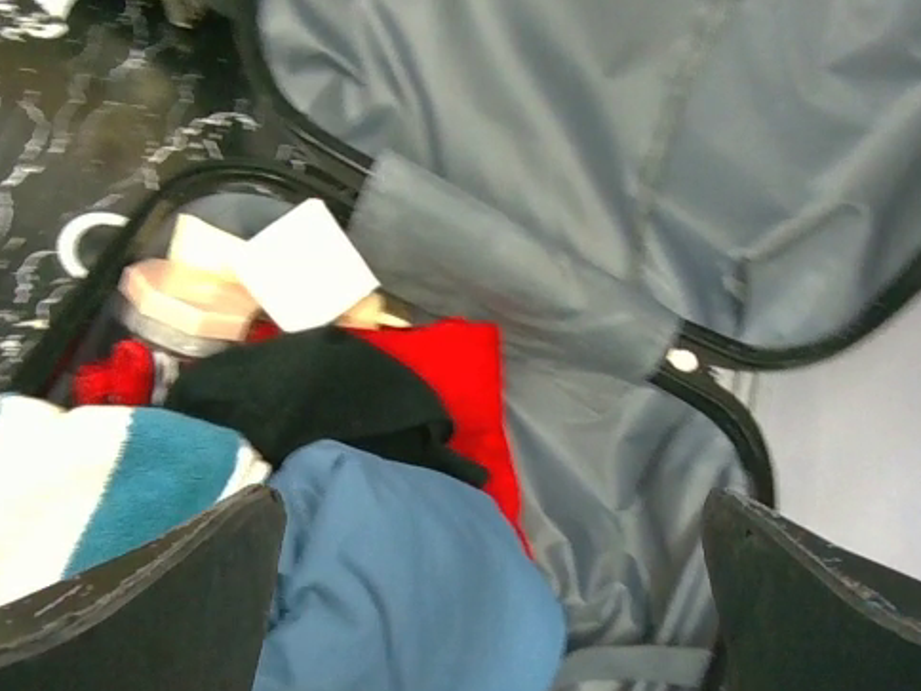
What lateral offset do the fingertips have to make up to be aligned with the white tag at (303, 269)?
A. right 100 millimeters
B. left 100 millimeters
B. left 100 millimeters
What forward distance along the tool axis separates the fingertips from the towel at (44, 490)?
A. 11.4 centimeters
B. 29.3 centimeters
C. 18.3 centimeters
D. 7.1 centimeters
D. 7.1 centimeters
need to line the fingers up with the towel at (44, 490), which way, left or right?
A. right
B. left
B. left
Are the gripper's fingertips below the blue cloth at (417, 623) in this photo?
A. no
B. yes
A. no
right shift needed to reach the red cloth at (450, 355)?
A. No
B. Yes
A. No
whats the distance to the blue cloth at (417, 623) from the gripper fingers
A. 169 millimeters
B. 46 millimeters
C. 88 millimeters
A. 169 millimeters
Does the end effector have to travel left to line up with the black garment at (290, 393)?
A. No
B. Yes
B. Yes
